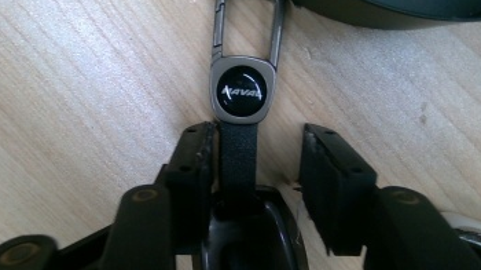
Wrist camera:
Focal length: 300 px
the round badge real width (millimetres) ... 13
